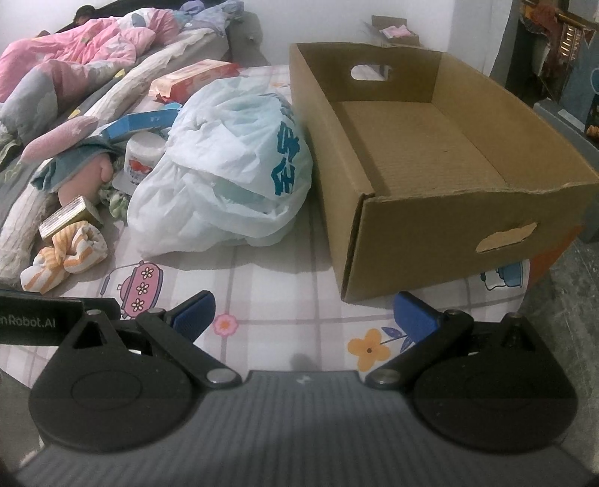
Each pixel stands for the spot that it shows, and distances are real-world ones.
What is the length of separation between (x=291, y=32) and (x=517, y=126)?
1843 millimetres

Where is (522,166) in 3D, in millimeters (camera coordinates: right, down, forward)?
(282, -84, 279)

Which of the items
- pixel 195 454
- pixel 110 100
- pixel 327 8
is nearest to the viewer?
pixel 195 454

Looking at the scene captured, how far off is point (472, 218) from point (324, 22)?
78.04 inches

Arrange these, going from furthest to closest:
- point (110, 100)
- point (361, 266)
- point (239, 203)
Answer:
point (110, 100), point (239, 203), point (361, 266)

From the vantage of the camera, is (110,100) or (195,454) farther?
(110,100)

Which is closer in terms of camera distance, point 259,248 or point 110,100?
point 259,248

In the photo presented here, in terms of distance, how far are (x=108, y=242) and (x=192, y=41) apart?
102.3 cm

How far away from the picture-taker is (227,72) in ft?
1.767

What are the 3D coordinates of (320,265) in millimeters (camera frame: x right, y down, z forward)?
(12, 30, 246)

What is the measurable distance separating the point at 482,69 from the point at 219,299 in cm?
180.3

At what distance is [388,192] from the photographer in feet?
1.034

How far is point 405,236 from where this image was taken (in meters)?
0.161

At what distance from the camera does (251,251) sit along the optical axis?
25.7cm

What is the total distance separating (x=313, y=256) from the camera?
0.253 metres

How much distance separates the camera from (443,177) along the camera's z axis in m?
0.331

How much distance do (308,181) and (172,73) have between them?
20.11 inches

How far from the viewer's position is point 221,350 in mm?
196

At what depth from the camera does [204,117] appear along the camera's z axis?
227 millimetres

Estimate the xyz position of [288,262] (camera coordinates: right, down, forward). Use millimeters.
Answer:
(-17, 28, 248)

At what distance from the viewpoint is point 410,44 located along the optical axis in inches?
53.19

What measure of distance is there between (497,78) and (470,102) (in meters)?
1.358

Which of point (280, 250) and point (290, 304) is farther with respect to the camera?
point (280, 250)
